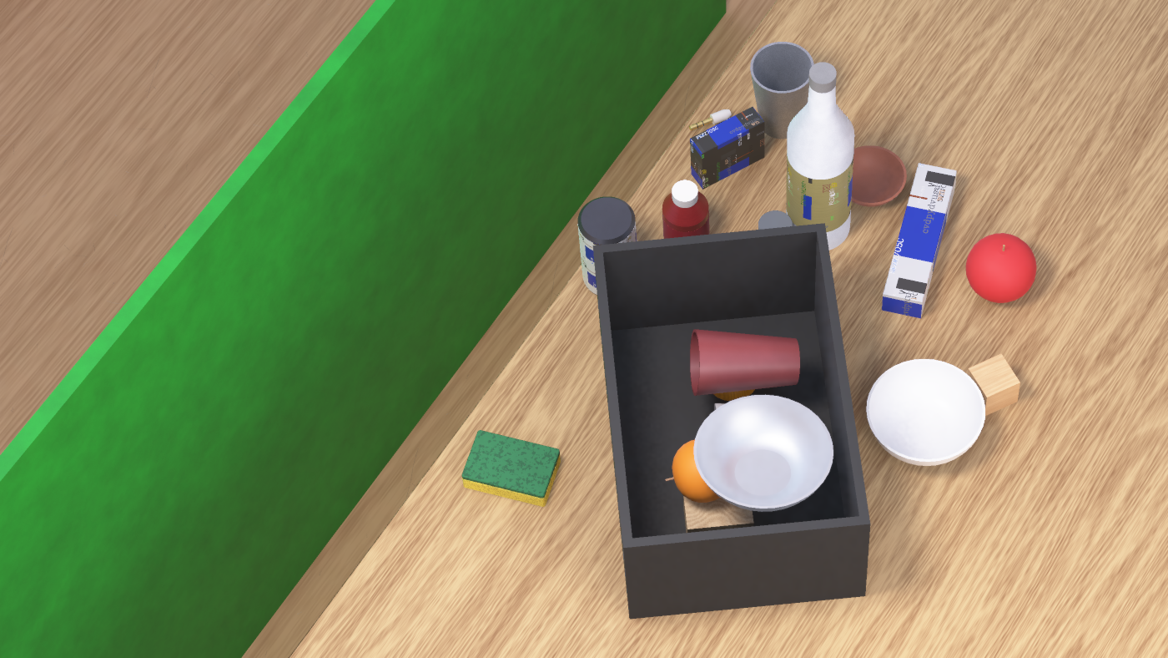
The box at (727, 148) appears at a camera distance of 3.5 metres.
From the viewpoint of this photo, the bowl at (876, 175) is 3.5 metres away.
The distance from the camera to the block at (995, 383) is 3.3 metres.
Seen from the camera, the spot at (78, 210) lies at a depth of 4.3 metres.
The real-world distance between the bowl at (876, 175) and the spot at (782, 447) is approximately 0.5 metres.
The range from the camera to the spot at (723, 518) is 3.2 metres.
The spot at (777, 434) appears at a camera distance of 3.2 metres.
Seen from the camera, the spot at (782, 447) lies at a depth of 3.2 metres.
